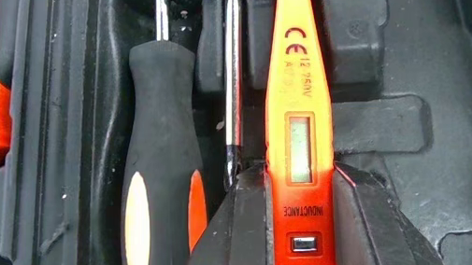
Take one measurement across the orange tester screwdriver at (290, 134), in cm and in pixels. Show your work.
Real size ≈ 1.6 cm
Opposite edges: (266, 136), (332, 133)
Size in pixels = sqrt((332 - 266)^2 + (136 - 133)^2) = 66 px
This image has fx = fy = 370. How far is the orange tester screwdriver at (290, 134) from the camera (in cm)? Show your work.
Depth = focal length * real size / size in pixels = 370 * 1.6 / 66 = 9.0 cm
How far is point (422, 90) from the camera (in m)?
0.12
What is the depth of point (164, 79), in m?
0.10
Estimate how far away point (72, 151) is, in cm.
9.7
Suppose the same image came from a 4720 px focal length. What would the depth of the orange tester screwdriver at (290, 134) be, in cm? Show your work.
Depth = focal length * real size / size in pixels = 4720 * 1.6 / 66 = 114.4 cm
